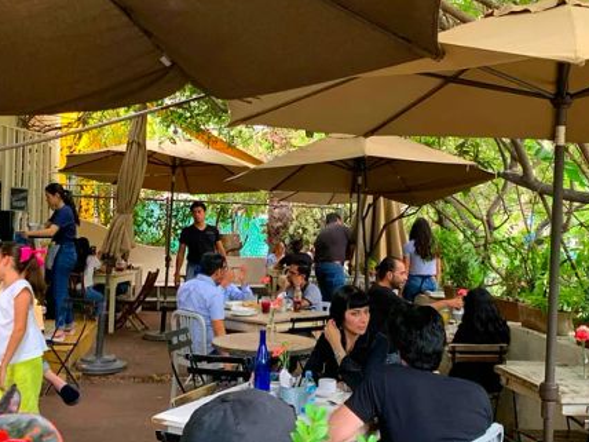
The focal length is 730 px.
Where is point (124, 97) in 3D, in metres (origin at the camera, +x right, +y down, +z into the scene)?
(-0.82, -0.60, 3.52)

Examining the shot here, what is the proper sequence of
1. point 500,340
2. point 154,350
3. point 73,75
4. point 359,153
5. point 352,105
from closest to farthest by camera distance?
point 73,75 → point 352,105 → point 500,340 → point 359,153 → point 154,350

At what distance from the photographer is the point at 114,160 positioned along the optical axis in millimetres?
11445

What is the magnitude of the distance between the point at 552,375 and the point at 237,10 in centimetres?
249

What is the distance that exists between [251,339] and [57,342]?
9.31ft

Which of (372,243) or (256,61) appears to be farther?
(372,243)

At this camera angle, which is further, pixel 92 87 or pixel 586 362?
pixel 586 362

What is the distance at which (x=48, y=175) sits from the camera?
47.5ft

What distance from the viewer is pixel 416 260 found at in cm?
819

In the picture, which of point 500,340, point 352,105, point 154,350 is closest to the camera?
point 352,105

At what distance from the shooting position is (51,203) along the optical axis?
8825mm

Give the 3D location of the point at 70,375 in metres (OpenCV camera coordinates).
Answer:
(-2.06, 1.42, 6.75)

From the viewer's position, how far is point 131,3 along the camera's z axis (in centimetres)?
290

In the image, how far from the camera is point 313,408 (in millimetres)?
1181

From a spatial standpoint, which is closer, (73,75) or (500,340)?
(73,75)

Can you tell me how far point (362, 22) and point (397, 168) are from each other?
6051 millimetres

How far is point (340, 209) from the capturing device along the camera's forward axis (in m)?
17.5

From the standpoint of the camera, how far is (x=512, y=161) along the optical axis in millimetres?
10216

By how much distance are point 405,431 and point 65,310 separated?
6.85 m

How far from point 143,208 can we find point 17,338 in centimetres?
1218

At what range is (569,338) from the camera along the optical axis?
5608 millimetres

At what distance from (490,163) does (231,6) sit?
9.66 meters

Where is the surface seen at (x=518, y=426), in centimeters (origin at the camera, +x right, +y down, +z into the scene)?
(164, 150, 535)
